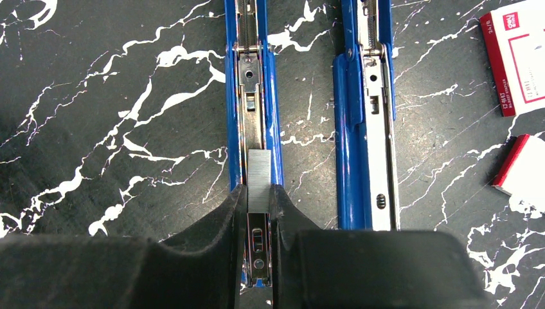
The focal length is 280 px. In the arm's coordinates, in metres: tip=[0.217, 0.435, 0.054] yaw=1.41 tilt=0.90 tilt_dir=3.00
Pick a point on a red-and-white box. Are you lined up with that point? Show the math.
Red-and-white box: at (513, 24)
Spot straight below the gripper: (258, 189)
Error right in the picture ≈ 0.161 m
Error up in the picture ≈ 0.101 m
Picture right, in the arm's axes = (cos(yaw), sin(yaw)) = (cos(1.41), sin(1.41)) = (0.160, 0.987)
Picture up, in the arm's axes = (-sin(yaw), cos(yaw)) = (-0.987, 0.160)
Move = error right · picture right + error up · picture up = 0.161 · (0.160, 0.987) + 0.101 · (-0.987, 0.160) = (-0.074, 0.175) m
Goal = tip + move = (0.217, 0.435) + (-0.074, 0.175) = (0.143, 0.610) m
Length of the move = √((-0.074)² + 0.175²) = 0.190 m
Lined up (within 0.02 m)? 0.190 ≥ 0.02, so no
